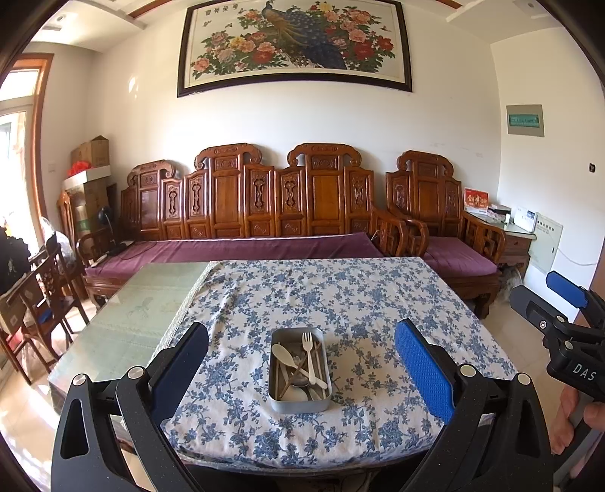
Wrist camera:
1. Does the spot at pixel [464, 221] fall at a range of less than 8ft from the camera?
A. Yes
B. No
A.
2. Distance of the spot at pixel [176, 182] from the lens?
A. 5ft
B. 9ft
A.
3. Give me the difference in range between the carved wooden sofa @ [265, 204] and the blue floral tablecloth @ [321, 299], the first being farther.
A. 6ft
B. 13ft
C. 3ft
C.
4. Please report the distance between the lens and the spot at pixel [416, 206].
A. 3ft
B. 5ft
B.
5. i need the depth for the spot at pixel [310, 351]
A. 1ft
B. 2ft
B.
